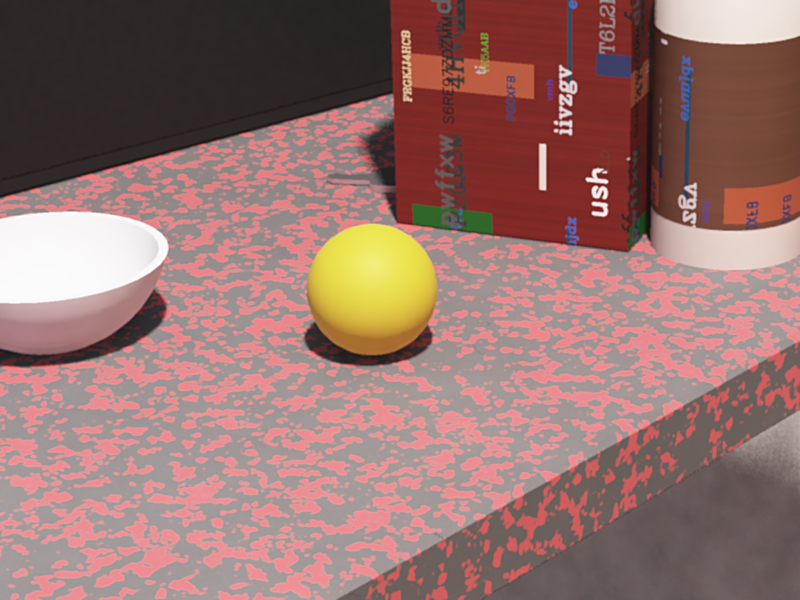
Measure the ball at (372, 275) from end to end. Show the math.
True span ~ 4.2 cm
Opposite edges: (372, 224), (372, 354)
Apparent span = 354 - 224 = 130 px
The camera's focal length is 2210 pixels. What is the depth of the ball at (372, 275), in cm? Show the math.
Depth = focal length * true span / apparent span = 2210 * 4.2 / 130 = 71.4 cm
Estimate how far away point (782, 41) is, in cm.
75.7
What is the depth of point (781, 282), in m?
0.774
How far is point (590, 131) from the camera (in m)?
0.792
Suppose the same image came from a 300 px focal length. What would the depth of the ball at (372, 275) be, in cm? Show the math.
Depth = focal length * true span / apparent span = 300 * 4.2 / 130 = 9.7 cm
